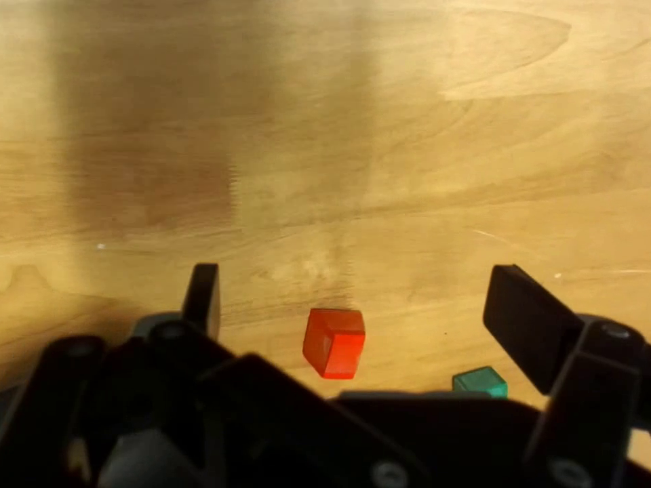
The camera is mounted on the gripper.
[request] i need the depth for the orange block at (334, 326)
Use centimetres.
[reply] It's roughly 34.8cm from the lens.
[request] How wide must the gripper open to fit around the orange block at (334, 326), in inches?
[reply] I'd put it at 1.7in.
